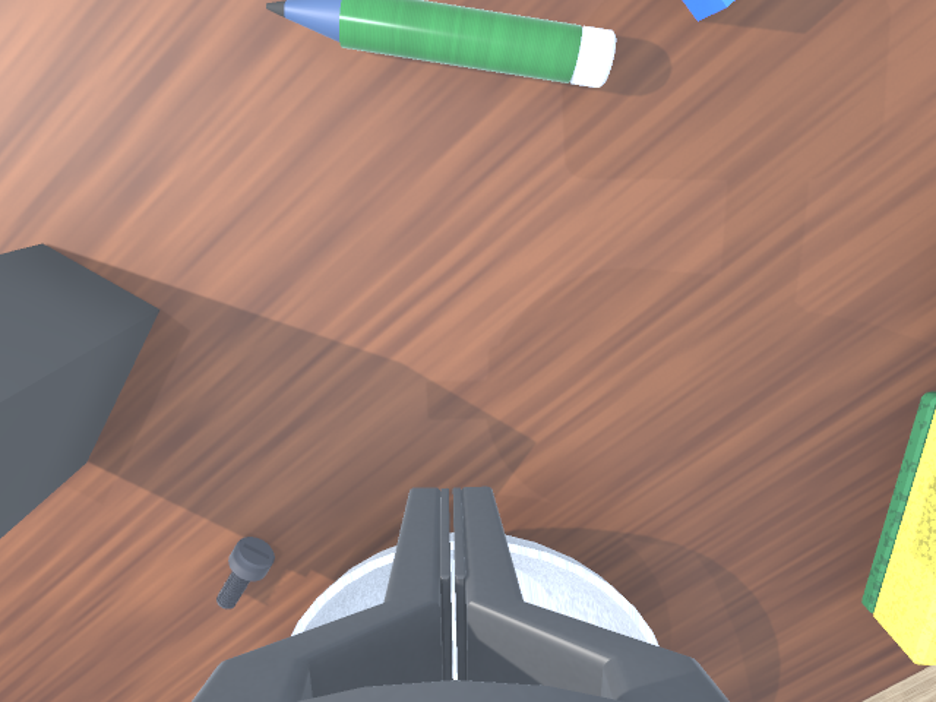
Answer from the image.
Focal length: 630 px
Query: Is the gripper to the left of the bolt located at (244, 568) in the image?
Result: No.
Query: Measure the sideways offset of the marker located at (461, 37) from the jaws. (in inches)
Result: It comes to 0.1 inches to the right.
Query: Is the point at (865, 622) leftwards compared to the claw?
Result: No.
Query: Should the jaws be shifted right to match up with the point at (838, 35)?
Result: Yes.
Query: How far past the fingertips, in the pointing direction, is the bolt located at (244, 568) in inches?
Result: 3.8 inches along the approach axis.
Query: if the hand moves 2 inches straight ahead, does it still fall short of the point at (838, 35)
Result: Yes.
